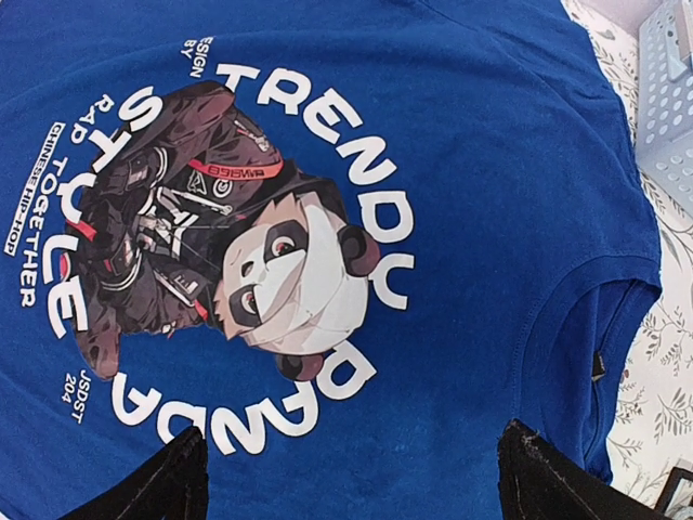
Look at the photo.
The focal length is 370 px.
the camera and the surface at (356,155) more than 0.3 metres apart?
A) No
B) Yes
A
